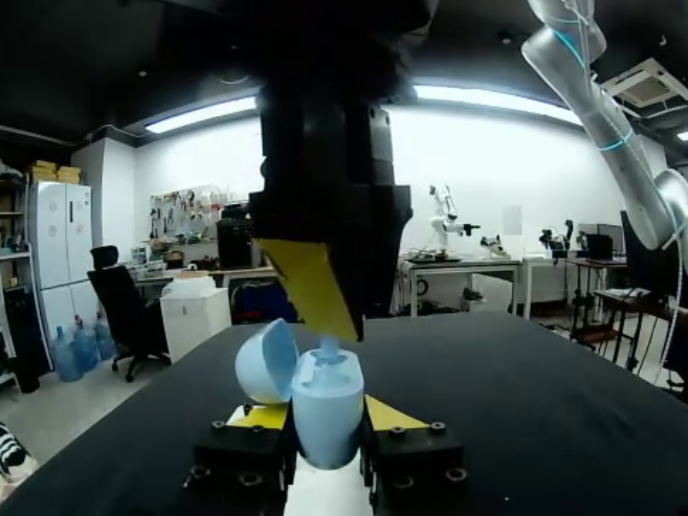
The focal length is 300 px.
Input: Does the camera see the small light blue earbud @ (x=326, y=349) from a shorter distance than the light blue earbud case @ (x=326, y=416)?
Output: no
Input: What is the depth value of the point at (x=397, y=156)?
Output: Somewhere near 3.06 m.
Input: Is the distance from the camera to the point at (x=118, y=206) greater than the distance to the point at (x=219, y=313)?
Output: yes
Input: The point at (x=210, y=231) or the point at (x=108, y=365), which one's closer?
Output: It's the point at (x=108, y=365).
Input: How far off is the point at (x=444, y=238) from whoever took this picture?
Output: Maybe 2.71 m.
Input: Taking 5 m as the threshold, is the point at (x=413, y=116) beyond it from the camera?
Output: no
Input: Determine the distance from the light blue earbud case @ (x=326, y=416) to the small light blue earbud @ (x=326, y=349).
Output: About 0.03 m, straight-line.
